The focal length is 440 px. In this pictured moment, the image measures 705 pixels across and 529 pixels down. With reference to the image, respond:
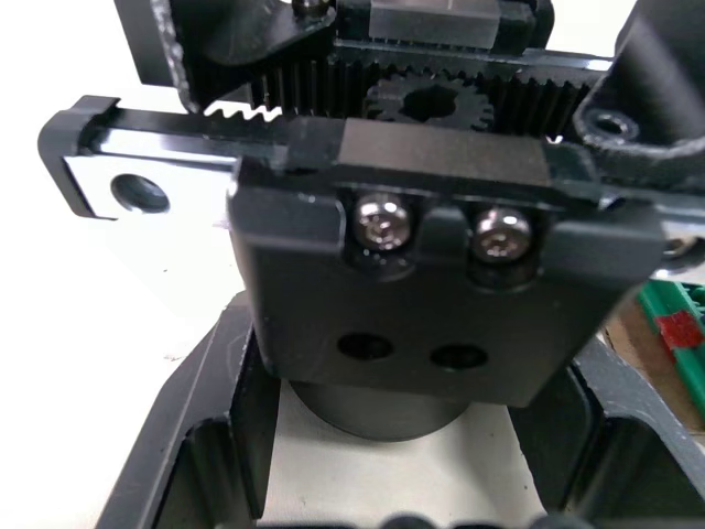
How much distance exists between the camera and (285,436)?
0.086m

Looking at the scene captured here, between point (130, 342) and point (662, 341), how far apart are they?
120 millimetres

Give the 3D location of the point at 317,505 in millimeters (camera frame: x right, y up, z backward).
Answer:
(-6, -45, -79)

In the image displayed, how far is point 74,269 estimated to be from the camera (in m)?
0.107

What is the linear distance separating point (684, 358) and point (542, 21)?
0.253 ft

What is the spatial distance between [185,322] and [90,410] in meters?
0.025

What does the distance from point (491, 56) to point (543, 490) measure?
0.067 metres

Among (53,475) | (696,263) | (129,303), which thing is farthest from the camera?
(129,303)

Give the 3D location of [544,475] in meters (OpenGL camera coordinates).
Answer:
(0.031, -0.035, -0.069)

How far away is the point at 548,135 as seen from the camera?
2.79 inches

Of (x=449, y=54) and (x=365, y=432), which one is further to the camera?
(x=365, y=432)

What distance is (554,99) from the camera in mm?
63

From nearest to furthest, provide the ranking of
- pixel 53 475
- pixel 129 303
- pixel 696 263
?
pixel 696 263 → pixel 53 475 → pixel 129 303

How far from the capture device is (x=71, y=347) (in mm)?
94

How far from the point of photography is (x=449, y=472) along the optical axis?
0.269 ft

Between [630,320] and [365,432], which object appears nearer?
[365,432]

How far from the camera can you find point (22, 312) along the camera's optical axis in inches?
3.90

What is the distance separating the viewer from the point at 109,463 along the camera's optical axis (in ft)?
0.263

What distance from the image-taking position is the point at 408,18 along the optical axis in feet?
0.204

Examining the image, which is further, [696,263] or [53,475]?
[53,475]

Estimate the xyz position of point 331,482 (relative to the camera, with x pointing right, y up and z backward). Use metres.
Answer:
(-0.004, -0.042, -0.081)

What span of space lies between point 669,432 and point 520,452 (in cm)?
3.5

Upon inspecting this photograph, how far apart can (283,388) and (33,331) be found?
0.058 metres
